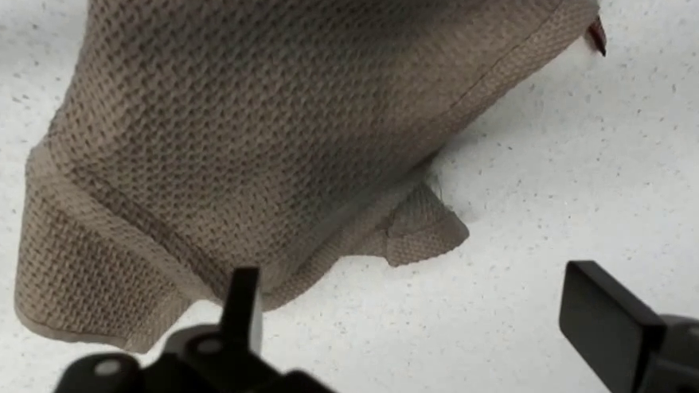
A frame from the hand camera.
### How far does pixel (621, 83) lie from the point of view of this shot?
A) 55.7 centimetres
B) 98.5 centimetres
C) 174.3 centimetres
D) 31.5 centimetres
D

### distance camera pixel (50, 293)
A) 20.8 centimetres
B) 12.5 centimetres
A

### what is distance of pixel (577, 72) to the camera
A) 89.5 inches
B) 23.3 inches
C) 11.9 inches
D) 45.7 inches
C

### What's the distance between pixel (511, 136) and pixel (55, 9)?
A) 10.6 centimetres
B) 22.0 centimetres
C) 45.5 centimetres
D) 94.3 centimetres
B

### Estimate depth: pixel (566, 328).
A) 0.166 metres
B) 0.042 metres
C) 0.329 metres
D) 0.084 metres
A

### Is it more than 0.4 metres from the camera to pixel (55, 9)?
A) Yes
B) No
B

